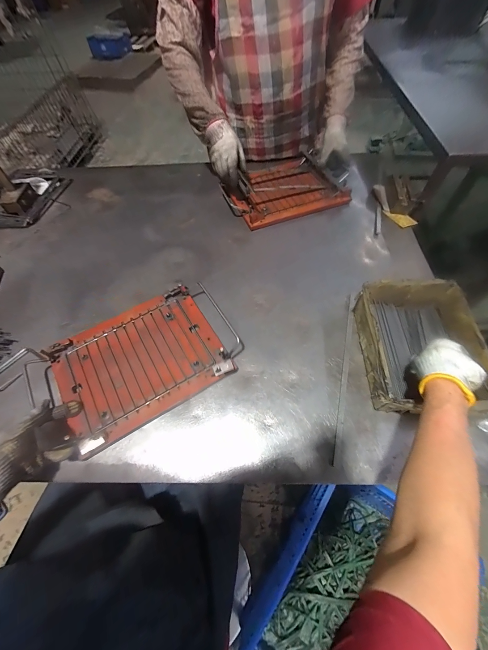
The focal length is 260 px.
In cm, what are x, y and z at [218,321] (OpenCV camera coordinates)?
(-5.3, -0.1, 54.9)

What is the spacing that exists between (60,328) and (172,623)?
1.807ft

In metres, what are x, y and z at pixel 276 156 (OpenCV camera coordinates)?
(0.110, -0.540, 0.895)

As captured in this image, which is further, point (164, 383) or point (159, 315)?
point (159, 315)

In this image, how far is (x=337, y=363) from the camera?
0.48 meters

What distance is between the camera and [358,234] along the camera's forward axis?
0.68 m

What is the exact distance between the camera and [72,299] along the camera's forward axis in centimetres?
60.6

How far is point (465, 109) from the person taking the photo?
30.48 inches

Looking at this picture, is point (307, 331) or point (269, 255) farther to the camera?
point (269, 255)

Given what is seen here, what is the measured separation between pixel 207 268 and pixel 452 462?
56.5cm

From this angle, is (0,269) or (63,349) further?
(0,269)

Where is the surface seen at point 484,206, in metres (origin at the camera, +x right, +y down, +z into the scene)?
(1.237, -0.591, 1.363)

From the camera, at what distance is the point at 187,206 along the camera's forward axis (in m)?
0.79

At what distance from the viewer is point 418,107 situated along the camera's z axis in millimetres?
745

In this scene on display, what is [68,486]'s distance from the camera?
1.731ft

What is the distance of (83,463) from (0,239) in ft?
2.30

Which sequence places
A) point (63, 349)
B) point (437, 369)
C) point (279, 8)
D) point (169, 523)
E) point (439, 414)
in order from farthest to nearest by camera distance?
point (279, 8)
point (63, 349)
point (169, 523)
point (437, 369)
point (439, 414)

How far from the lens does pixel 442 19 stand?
1116 millimetres

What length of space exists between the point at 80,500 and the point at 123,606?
0.38 meters

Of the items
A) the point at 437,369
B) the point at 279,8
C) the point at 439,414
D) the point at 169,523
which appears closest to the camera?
the point at 439,414

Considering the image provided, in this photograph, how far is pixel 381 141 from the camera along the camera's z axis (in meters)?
2.25

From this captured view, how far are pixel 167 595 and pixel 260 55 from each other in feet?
3.32

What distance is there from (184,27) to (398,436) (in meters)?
1.00
